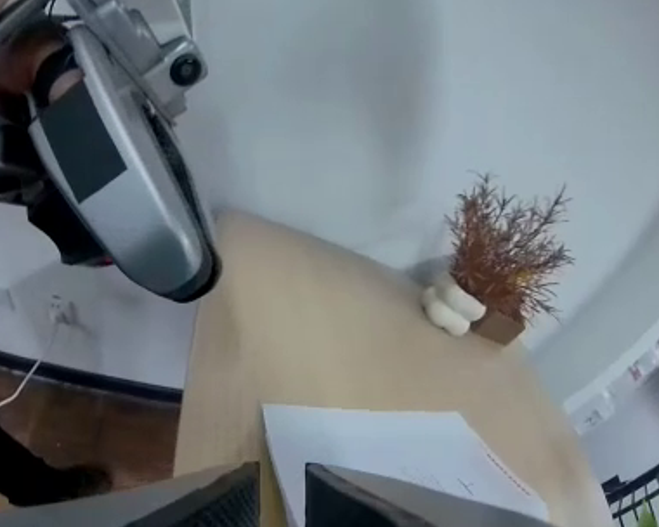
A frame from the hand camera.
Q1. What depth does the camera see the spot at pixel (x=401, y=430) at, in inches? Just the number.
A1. 8.3

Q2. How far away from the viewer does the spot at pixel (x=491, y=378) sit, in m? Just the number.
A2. 0.428

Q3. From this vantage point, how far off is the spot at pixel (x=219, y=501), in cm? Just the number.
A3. 5.7

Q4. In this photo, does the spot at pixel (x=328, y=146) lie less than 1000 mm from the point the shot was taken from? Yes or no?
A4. Yes.

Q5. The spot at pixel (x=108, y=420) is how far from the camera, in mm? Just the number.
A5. 546

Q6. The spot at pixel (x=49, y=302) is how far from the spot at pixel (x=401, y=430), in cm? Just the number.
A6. 78.9

